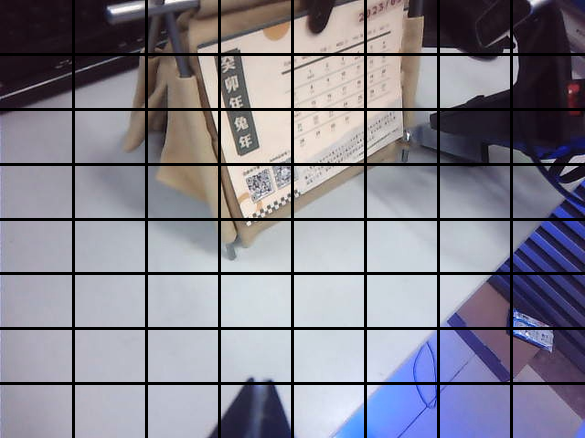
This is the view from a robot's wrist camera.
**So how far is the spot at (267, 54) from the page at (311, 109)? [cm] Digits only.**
5.0

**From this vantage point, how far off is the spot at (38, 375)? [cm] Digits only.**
22.4

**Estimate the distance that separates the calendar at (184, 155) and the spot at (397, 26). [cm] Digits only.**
17.5

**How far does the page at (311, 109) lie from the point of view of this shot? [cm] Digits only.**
27.4

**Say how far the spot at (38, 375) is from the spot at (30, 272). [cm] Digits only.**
6.5

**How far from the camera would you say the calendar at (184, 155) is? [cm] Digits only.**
25.0

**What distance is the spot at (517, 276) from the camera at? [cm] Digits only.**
115.9

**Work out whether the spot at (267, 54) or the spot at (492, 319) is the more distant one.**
spot at (492, 319)

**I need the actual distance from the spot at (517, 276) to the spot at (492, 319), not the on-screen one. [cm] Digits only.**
16.0

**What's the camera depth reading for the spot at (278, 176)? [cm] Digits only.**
27.8

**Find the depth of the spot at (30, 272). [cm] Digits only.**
25.4

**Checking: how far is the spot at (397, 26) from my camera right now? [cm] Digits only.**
29.3

